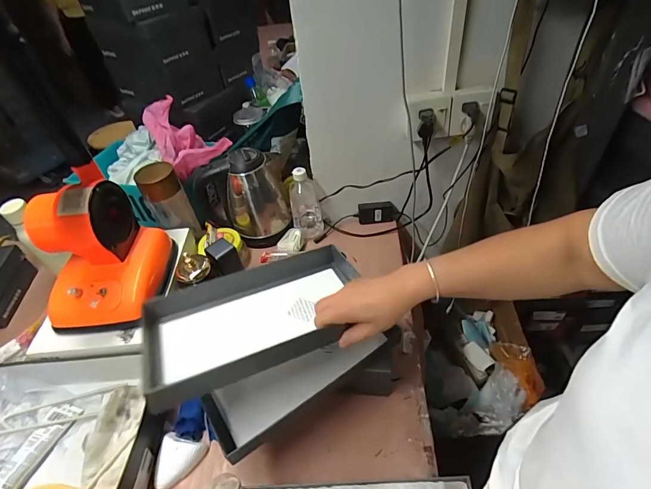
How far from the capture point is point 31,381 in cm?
66.6

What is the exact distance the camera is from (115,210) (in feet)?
2.140

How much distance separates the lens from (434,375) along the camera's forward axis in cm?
100.4

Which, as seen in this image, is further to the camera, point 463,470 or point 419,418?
point 463,470

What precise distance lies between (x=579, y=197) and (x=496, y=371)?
0.469m

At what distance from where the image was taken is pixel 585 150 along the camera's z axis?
0.799m

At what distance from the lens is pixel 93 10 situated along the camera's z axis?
94.5 cm

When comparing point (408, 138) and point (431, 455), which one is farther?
point (408, 138)

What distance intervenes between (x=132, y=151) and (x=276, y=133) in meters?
0.419

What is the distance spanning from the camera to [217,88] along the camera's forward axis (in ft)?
3.526

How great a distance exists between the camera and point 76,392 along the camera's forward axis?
27.67 inches

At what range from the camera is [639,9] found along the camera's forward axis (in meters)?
0.623

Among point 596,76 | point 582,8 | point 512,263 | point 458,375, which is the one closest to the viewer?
point 512,263

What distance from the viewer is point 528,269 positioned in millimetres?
414

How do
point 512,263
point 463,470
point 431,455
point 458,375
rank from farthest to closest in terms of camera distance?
1. point 458,375
2. point 463,470
3. point 431,455
4. point 512,263

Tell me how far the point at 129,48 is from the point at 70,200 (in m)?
0.580

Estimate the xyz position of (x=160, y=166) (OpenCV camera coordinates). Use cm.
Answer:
(-35.5, -16.7, 79.3)

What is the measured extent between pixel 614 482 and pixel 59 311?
749mm

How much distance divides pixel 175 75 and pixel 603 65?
959 mm

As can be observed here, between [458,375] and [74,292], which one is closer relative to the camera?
[74,292]

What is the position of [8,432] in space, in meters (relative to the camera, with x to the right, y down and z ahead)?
(-0.523, 0.310, 0.607)

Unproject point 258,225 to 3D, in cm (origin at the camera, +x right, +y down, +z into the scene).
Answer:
(-16.4, -4.6, 89.9)

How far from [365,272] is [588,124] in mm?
559
